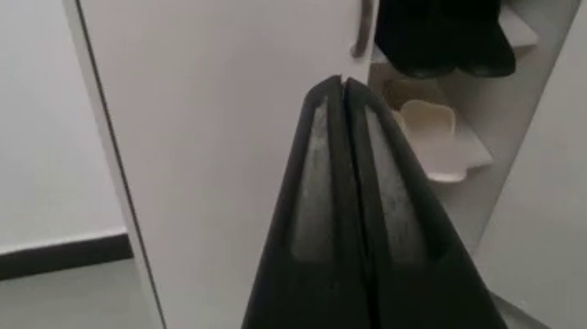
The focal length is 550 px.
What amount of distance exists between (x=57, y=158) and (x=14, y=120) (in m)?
0.10

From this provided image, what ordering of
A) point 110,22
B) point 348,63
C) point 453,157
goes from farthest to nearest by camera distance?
1. point 453,157
2. point 348,63
3. point 110,22

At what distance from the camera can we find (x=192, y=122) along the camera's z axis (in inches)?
19.37

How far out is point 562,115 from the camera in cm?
61.8

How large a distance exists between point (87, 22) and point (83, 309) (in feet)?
2.38

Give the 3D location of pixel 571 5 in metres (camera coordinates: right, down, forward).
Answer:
(0.294, -0.168, 0.564)

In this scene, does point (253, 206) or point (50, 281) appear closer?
point (253, 206)

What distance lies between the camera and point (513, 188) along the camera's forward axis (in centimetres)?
71.9

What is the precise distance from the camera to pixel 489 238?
0.80 meters

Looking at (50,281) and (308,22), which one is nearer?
(308,22)

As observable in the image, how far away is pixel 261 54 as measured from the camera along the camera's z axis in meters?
0.46

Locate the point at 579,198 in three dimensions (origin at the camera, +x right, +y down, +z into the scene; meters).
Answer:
(0.347, 0.041, 0.665)

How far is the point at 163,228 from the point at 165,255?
1.89 inches

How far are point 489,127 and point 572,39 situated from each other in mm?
231

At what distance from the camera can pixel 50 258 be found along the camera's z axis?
100.1cm

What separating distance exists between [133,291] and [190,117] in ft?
2.02

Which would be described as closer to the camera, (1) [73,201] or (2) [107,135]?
(2) [107,135]

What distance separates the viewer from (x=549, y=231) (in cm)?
72.2

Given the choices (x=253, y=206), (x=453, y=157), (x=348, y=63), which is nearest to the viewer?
(x=348, y=63)

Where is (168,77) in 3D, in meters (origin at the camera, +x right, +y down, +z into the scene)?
(-0.103, -0.073, 0.450)

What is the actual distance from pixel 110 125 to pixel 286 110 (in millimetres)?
158

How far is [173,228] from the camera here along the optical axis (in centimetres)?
59.0

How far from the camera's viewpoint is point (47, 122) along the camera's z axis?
0.80m
